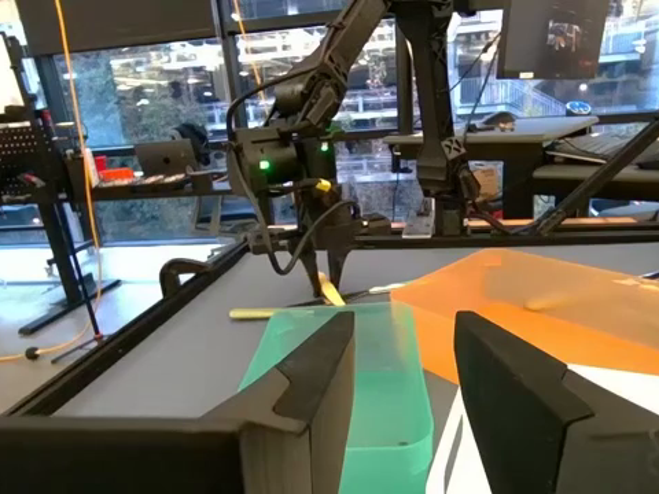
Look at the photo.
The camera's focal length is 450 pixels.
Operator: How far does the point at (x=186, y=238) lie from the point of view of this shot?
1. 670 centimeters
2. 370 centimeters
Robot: 2
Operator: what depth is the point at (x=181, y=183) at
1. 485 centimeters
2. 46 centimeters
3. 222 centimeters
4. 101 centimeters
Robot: 3
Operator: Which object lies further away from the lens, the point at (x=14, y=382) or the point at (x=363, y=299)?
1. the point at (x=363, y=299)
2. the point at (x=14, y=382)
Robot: 2
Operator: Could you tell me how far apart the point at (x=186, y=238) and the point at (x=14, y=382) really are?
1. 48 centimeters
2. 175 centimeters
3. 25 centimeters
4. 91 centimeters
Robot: 2
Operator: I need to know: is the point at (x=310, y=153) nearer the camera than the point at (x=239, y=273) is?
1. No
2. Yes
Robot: 2
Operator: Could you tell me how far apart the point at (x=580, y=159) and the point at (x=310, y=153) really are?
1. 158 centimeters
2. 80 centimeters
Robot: 2
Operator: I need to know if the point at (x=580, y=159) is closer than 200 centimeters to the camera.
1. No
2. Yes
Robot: 2
